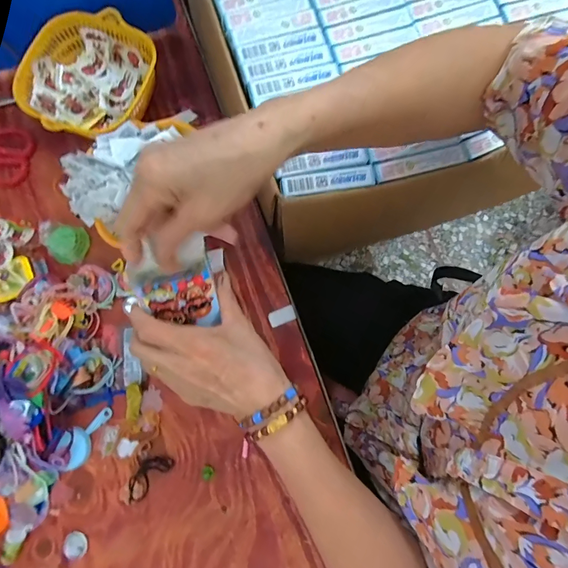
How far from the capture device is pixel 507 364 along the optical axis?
226 mm

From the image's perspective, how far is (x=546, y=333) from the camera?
207 mm

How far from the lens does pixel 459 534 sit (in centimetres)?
22.5

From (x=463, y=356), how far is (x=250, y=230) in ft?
0.884

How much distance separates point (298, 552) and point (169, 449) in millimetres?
174

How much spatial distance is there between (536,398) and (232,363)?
0.205 metres

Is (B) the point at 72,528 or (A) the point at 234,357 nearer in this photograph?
(A) the point at 234,357

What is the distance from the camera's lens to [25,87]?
401 mm

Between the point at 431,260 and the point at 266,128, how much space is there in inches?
38.66

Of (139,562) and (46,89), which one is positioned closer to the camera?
(139,562)

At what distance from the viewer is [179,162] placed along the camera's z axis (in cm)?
21.9

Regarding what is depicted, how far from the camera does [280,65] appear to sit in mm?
354

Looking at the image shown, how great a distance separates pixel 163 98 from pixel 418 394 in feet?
1.549

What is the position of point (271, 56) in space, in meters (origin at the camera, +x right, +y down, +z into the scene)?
(-0.012, -0.229, 0.355)

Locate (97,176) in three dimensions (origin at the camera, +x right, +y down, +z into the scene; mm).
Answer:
(-183, -105, 341)

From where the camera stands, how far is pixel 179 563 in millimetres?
362

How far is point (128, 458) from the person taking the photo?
37.9 centimetres

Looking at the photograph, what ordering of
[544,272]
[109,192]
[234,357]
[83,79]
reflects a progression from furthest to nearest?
1. [83,79]
2. [109,192]
3. [234,357]
4. [544,272]

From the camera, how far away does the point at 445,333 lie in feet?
1.069

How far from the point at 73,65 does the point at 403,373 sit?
0.556 m

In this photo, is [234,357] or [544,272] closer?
[544,272]

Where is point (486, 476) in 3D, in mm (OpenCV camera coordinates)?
(133, 127, 233)

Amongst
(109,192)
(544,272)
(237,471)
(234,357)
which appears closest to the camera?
(544,272)
